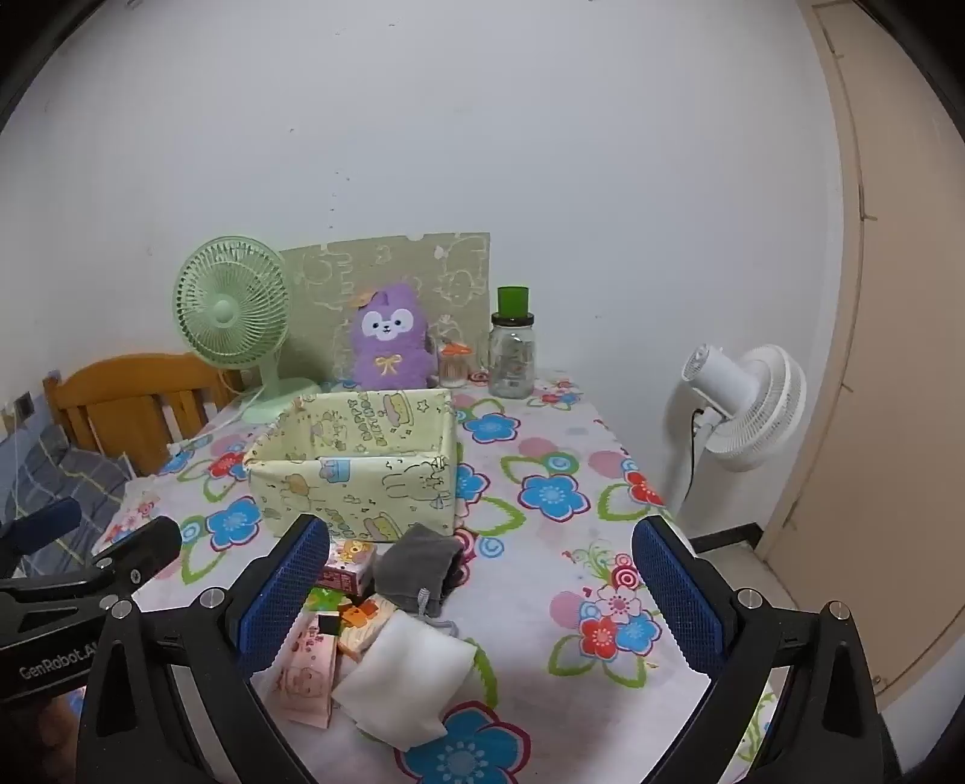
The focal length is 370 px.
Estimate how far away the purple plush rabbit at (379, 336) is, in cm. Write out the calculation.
Physical span: about 13.4 cm
Endpoints: (351, 338), (426, 335)
Span in pixels = sqrt((426 - 351)^2 + (338 - 335)^2) = 75 px
Depth = focal length * physical span / span in pixels = 370 * 13.4 / 75 = 66.1 cm
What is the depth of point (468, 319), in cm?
71.4
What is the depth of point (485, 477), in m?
0.438
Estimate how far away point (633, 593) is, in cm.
27.4
